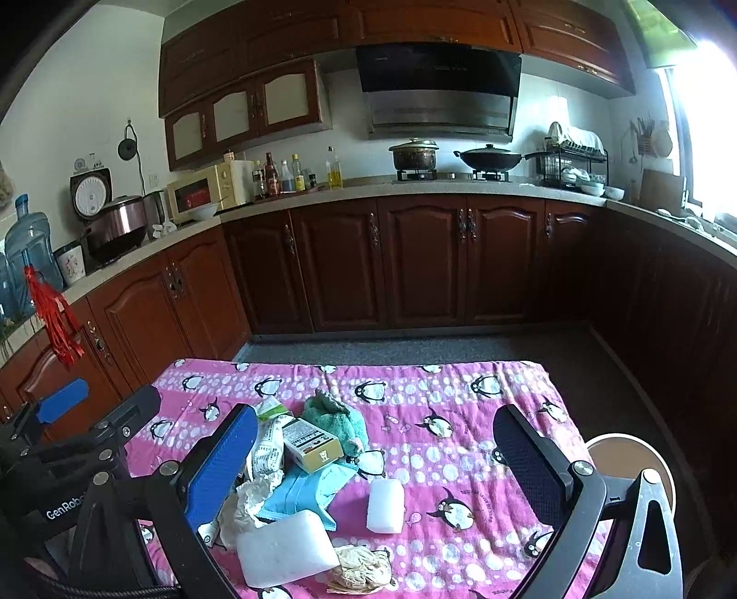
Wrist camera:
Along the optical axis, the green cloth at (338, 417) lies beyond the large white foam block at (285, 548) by 174 mm.
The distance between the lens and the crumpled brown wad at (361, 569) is 185 mm.
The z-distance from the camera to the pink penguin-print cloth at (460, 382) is 448 mm.
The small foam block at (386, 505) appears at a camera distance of 250 mm.
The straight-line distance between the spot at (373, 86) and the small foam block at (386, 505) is 1707 mm.
